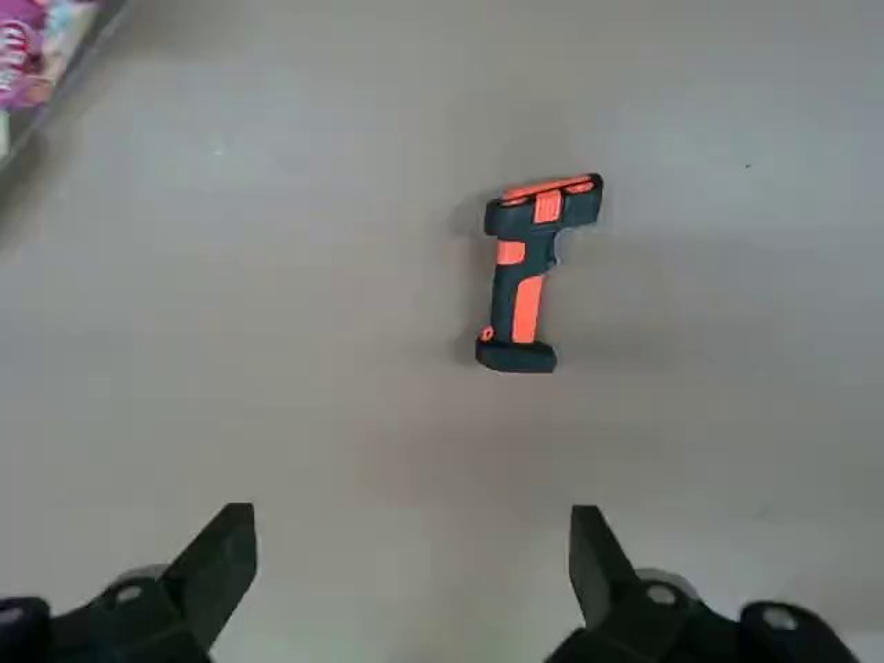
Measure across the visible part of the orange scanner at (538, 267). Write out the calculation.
Real size ≈ 17.9 cm
Edge pixels: (532, 372), (544, 181)
Apparent size = √((544 − 532)² + (372 − 181)²) = 191 px
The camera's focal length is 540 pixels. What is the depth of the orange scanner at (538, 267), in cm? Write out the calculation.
Distance from the camera = focal length × real size / apparent size = 540 × 17.9 / 191 = 50.6 cm
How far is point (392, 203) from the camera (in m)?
0.500
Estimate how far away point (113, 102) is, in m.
0.465
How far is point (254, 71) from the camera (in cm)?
46.5
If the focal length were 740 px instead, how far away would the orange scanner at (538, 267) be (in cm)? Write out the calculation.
Distance from the camera = focal length × real size / apparent size = 740 × 17.9 / 191 = 69.4 cm
